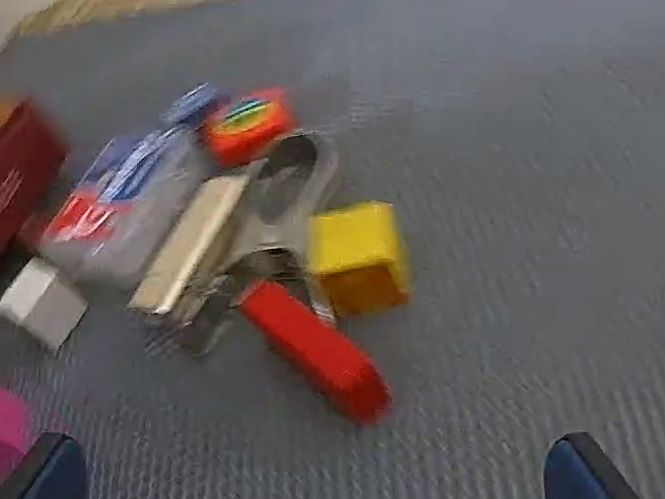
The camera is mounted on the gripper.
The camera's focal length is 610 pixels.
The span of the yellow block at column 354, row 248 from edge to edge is 3.4 cm.
